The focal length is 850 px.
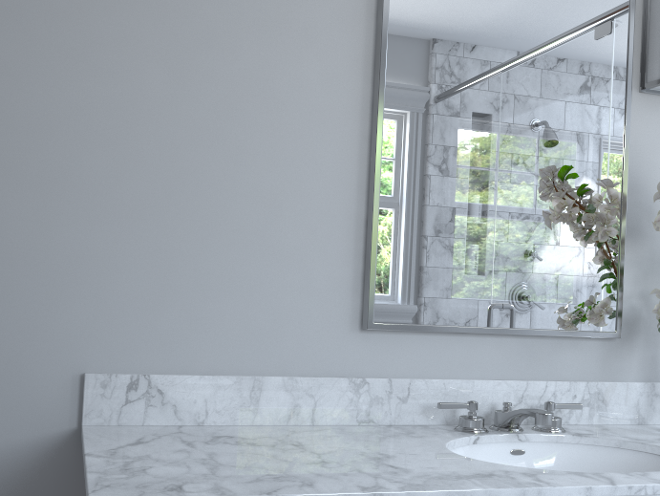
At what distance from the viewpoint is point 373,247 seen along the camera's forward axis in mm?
1959

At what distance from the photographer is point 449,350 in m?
2.04

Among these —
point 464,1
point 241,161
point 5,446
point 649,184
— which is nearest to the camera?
point 5,446

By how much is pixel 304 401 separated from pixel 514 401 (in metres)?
0.54

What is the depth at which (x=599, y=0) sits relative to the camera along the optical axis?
216cm

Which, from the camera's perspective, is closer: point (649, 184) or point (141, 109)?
point (141, 109)

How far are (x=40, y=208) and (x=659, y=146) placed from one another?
1556mm

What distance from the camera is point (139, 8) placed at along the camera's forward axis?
185cm

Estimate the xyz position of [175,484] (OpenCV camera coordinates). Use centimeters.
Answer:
(-24, 36, 129)

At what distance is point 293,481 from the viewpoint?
4.43ft

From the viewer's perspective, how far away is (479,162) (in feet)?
6.73

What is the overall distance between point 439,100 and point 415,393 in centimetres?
70

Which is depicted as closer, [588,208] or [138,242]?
[138,242]

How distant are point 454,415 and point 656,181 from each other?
0.84 m

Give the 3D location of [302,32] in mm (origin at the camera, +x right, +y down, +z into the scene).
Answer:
(-63, -494, 1958)

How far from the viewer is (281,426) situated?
1.88m

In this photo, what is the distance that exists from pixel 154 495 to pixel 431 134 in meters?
1.13

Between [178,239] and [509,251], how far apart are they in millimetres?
799

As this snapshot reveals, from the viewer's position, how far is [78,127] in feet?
5.92

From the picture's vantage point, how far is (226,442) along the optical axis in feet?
5.42

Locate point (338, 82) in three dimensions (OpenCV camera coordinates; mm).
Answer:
(20, -383, 1979)

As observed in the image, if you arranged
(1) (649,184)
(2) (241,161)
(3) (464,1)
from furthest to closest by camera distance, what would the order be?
(1) (649,184) > (3) (464,1) > (2) (241,161)

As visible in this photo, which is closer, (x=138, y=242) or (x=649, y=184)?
(x=138, y=242)
